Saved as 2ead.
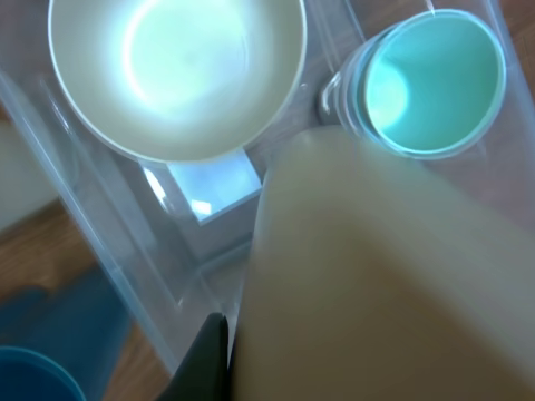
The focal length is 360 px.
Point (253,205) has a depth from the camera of 14 inches.
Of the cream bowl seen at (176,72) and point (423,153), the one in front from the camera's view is point (423,153).
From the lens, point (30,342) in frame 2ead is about 8 inches away.
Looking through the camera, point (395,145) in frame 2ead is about 9 inches away.
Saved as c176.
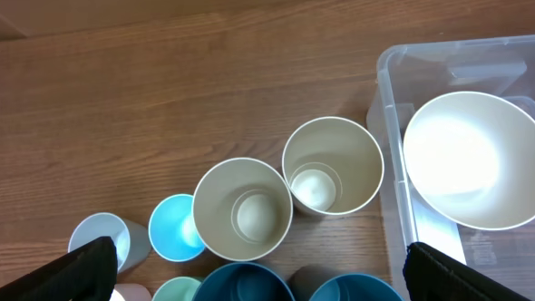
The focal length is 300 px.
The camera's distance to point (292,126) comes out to 18 inches.
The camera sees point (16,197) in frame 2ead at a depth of 9 inches.
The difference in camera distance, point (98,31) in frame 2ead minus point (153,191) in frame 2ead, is -3 inches.
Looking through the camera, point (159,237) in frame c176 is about 14 inches away.
